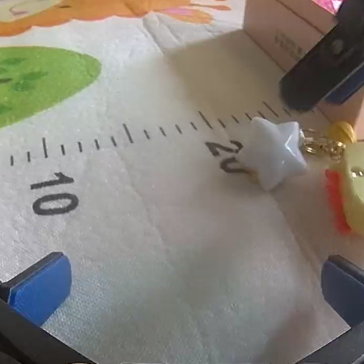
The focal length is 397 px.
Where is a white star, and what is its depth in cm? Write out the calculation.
Location: (274, 152)
Edges: (253, 118), (288, 178)
Size in pixels = √((288 − 253)² + (178 − 118)²) = 69 px
True size ≈ 3.7 cm
Depth = focal length × true size ÷ size in pixels = 397 × 3.7 ÷ 69 = 21.3 cm
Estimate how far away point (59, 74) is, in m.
0.289
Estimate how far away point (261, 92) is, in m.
0.288
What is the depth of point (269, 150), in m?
0.201
